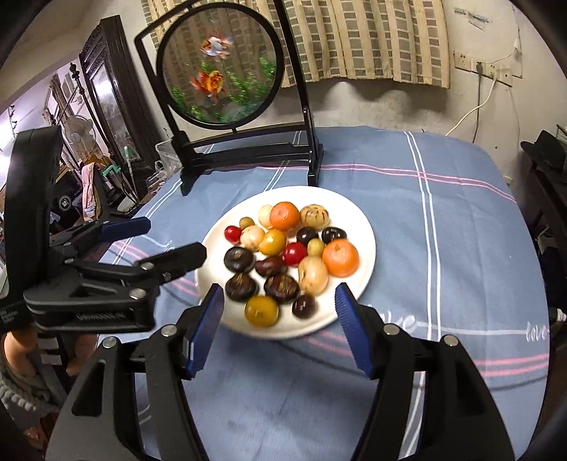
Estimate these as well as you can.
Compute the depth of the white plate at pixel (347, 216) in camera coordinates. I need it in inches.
12.3 in
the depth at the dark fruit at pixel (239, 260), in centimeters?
30.0 cm
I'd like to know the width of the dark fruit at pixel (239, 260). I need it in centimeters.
4.6 cm
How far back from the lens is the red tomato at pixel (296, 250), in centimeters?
28.8 cm
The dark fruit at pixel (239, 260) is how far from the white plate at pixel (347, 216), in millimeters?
169 mm
